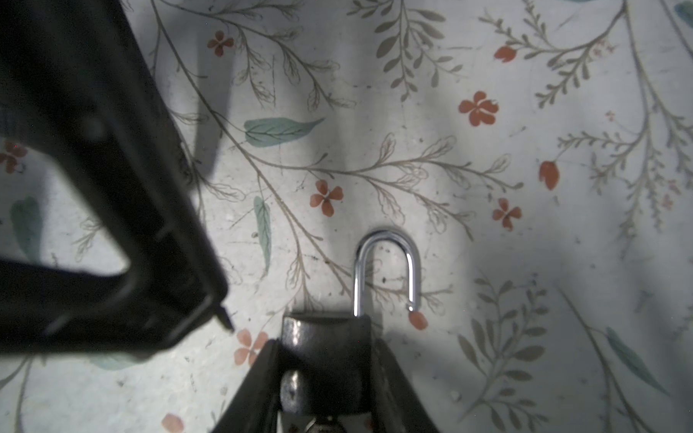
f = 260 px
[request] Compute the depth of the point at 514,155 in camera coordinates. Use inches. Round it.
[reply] around 5 inches
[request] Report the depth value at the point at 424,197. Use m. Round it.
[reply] around 0.11 metres
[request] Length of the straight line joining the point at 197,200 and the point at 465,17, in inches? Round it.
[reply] around 6 inches
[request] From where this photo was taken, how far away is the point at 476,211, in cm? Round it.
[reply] around 11 centimetres
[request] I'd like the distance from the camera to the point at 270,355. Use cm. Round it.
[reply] around 8 centimetres
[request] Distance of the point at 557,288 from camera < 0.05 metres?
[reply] no
